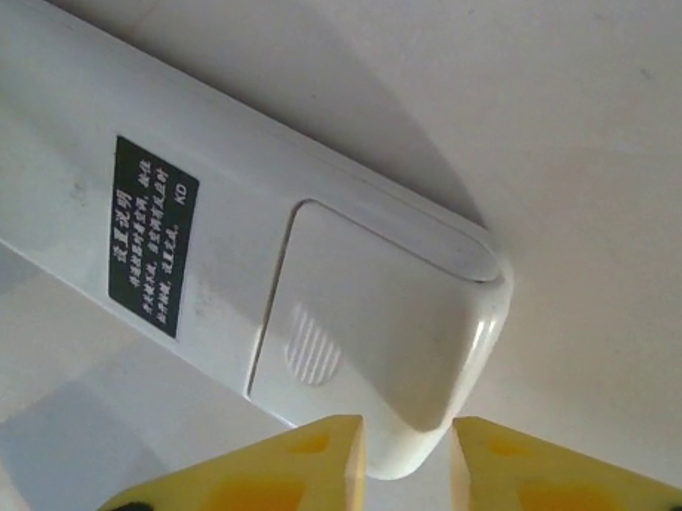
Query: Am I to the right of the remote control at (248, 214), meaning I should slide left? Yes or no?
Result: Yes
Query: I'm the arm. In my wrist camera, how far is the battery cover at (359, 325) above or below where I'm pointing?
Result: 1.9 cm up
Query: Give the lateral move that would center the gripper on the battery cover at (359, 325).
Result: 0.8 cm left
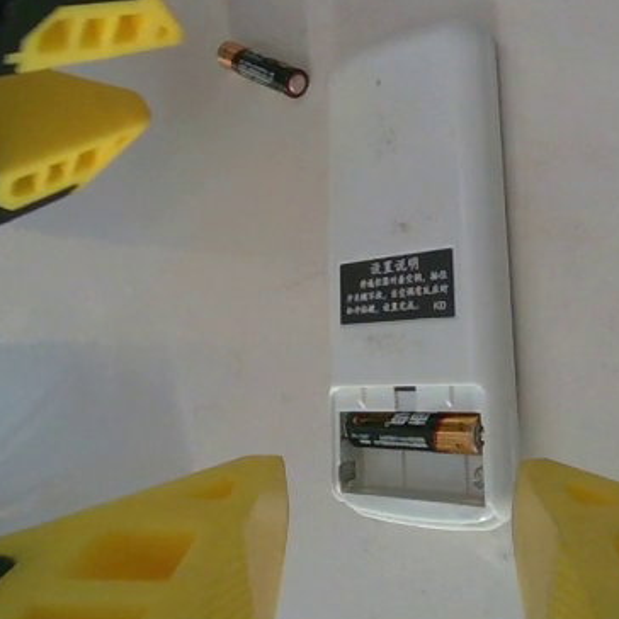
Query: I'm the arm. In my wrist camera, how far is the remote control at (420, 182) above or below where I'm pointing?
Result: 0.9 cm up
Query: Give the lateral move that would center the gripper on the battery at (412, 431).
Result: 0.3 cm right
